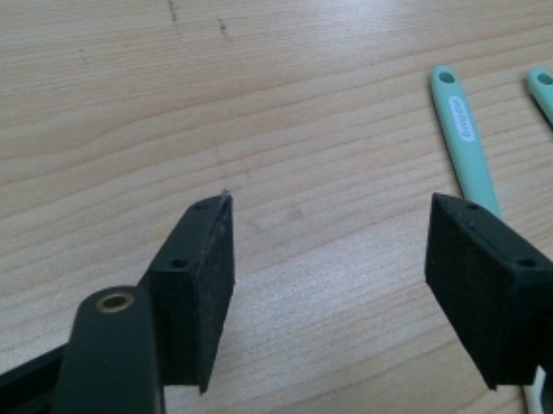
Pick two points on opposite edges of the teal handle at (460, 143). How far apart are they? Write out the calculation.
Real size ~ 1.4 cm
Opposite edges: (447, 147), (478, 138)
Size in the image = sqrt((478 - 447)**2 + (147 - 138)**2) = 32 px
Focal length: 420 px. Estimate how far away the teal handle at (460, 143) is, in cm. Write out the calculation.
Distance = focal length * real size / size in the image = 420 * 1.4 / 32 = 18.4 cm
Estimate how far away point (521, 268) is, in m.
0.068
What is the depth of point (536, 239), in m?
0.162
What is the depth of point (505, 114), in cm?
19.1
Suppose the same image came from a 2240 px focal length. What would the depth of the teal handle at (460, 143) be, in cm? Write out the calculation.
Distance = focal length * real size / size in the image = 2240 * 1.4 / 32 = 98.0 cm
